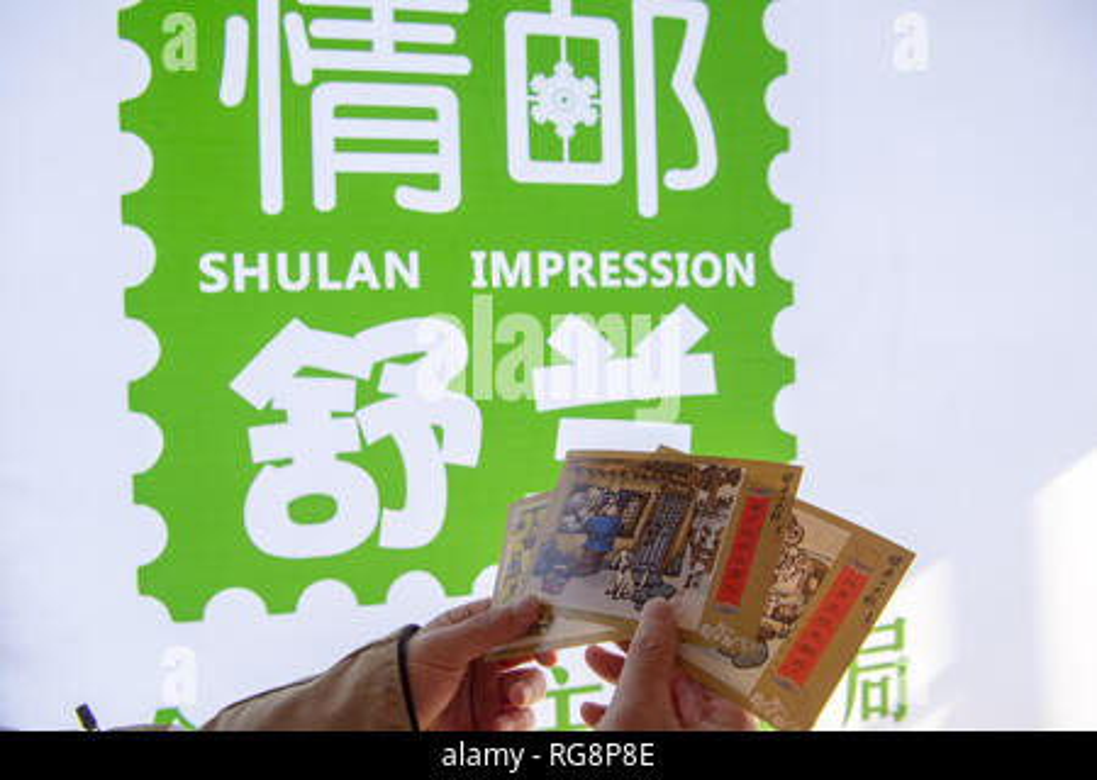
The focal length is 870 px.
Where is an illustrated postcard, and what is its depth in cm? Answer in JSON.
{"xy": [637, 535], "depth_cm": 49.2}
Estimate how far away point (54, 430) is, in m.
0.570
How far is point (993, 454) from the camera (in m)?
0.707
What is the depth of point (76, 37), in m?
0.572
